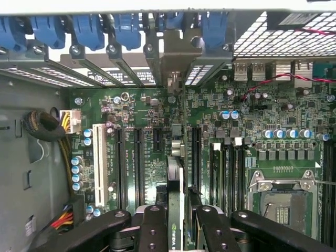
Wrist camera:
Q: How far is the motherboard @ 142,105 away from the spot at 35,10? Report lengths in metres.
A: It comes to 0.153 metres.
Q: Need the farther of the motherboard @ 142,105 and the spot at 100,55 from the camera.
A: The motherboard @ 142,105 is deeper.
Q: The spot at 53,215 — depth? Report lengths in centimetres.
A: Roughly 20.0 centimetres.
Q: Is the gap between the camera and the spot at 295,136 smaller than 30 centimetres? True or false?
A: true
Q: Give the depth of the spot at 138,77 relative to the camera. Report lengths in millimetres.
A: I'd say 175 millimetres.
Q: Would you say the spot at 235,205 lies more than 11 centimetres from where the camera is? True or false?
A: true
